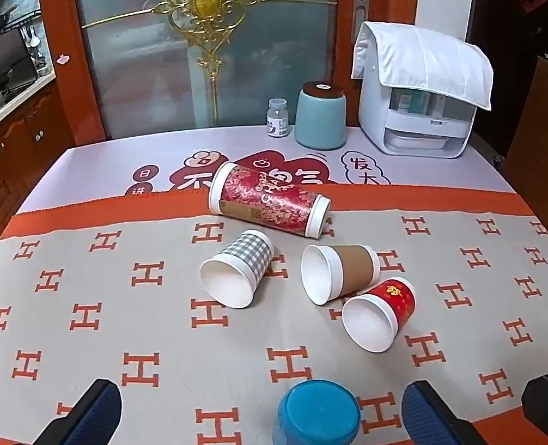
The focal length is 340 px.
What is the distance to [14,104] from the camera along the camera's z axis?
1.376m

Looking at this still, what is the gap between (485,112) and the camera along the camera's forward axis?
103.19 inches

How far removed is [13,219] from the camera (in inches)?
22.36

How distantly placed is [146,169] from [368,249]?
497 millimetres

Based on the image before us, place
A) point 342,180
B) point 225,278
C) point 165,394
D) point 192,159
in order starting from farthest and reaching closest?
point 192,159 → point 342,180 → point 225,278 → point 165,394

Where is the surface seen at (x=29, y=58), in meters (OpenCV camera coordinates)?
(-1.496, -1.158, 1.537)

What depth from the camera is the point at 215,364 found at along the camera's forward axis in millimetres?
354

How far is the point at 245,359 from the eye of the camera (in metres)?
0.359

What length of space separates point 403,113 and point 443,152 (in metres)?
0.179

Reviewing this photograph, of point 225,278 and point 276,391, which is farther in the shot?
point 225,278

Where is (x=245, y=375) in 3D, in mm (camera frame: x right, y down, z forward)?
(-31, 169, 345)

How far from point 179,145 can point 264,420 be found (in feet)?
2.100

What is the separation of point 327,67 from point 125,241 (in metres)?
0.667

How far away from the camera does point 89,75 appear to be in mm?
710

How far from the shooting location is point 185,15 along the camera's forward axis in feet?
2.226

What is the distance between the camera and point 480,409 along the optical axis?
305 mm

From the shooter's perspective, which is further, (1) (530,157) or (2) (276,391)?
(1) (530,157)

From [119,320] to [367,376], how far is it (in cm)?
32.2

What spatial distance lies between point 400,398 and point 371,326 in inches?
3.64

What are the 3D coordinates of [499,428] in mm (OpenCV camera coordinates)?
(285, 231, 281)

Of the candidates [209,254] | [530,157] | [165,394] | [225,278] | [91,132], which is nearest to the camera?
[165,394]

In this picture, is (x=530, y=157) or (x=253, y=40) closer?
(x=253, y=40)

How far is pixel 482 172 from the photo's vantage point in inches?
29.21
